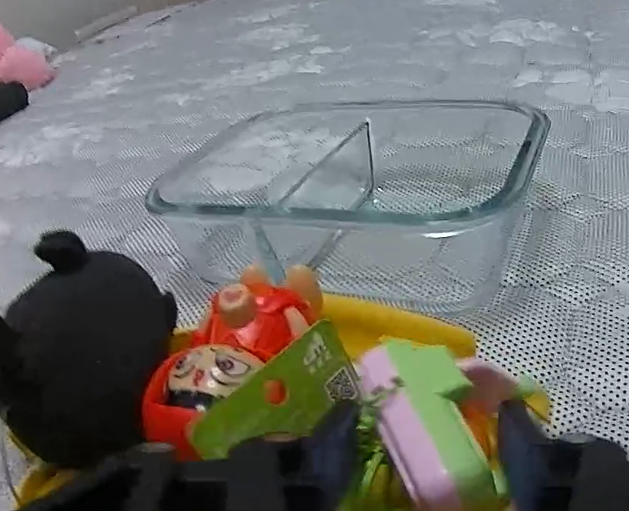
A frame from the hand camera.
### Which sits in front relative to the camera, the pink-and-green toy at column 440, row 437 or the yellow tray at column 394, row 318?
The pink-and-green toy.

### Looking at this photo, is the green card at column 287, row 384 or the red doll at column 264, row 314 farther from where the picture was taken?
The red doll.

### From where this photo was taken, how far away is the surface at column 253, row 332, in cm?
Approximately 18.9 centimetres.

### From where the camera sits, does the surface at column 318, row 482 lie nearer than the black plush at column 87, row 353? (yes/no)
Yes.

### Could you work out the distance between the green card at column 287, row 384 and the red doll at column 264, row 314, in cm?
Approximately 3.3 centimetres.

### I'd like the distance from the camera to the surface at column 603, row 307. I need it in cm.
Approximately 22.1 centimetres.

